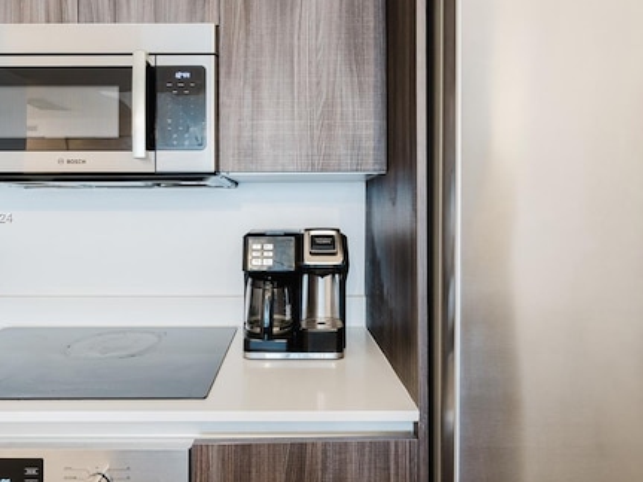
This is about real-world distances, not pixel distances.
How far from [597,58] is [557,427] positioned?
2.01 feet

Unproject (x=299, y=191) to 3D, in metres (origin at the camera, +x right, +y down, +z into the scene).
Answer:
(-0.07, -0.15, 1.62)

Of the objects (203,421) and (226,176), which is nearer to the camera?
(203,421)

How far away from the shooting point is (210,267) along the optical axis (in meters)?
1.62

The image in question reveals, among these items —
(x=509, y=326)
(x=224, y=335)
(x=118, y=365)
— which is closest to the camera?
(x=509, y=326)

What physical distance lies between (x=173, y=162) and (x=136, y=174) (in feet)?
0.35

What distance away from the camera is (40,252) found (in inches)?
63.1

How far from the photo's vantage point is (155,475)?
37.6 inches

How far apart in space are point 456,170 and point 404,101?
0.25 metres

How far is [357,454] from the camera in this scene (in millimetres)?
987

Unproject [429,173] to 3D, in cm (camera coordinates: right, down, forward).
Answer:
(20, -13, 102)

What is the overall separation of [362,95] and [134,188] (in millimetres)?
746

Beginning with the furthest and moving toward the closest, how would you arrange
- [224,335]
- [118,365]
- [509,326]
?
[224,335]
[118,365]
[509,326]

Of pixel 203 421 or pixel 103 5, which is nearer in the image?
pixel 203 421

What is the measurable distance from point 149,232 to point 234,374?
0.62 meters

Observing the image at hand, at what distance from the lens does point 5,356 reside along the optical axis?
50.3 inches

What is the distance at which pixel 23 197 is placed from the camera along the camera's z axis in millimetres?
1593

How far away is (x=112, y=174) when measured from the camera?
1268 mm

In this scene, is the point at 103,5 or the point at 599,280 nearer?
the point at 599,280

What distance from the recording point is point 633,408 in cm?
93

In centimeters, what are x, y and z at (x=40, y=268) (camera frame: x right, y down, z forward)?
(-84, 8, 160)

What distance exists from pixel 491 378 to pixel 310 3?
0.89 m

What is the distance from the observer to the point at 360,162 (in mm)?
1266
